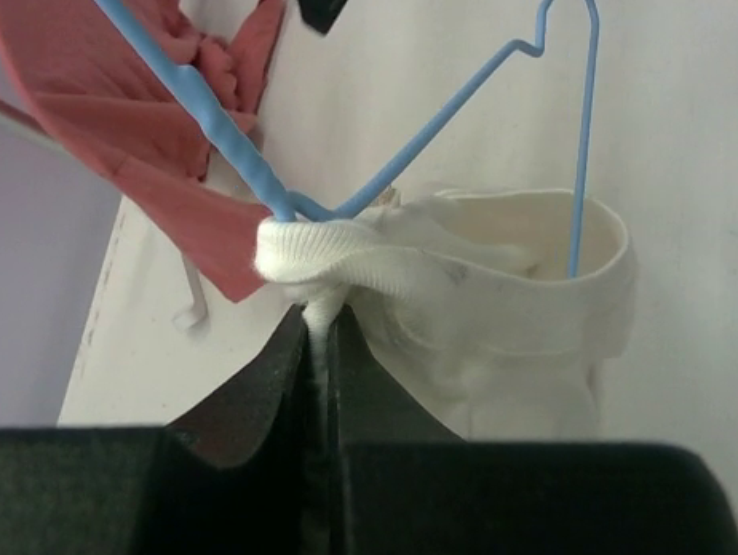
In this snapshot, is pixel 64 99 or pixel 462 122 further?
pixel 462 122

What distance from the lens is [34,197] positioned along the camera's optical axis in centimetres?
71.4

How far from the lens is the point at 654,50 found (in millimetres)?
495

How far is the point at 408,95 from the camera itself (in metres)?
0.602

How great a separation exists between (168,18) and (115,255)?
291 mm

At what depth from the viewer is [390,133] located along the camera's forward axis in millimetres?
602

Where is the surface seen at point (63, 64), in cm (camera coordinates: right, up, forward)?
(-20.8, 14.4, 40.7)

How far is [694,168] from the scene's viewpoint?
1.509 feet

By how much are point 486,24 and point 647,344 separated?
0.325 m

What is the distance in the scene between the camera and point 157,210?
439mm

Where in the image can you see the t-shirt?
(500,293)

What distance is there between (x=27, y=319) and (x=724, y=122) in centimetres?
73.4

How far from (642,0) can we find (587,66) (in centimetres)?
6.9

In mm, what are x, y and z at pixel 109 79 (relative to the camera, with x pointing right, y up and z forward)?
(-197, 150, 457)

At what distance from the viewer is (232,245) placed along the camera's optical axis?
49.4cm

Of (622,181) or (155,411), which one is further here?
(155,411)

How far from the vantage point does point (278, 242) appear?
0.124 m

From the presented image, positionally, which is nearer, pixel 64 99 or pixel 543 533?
pixel 543 533
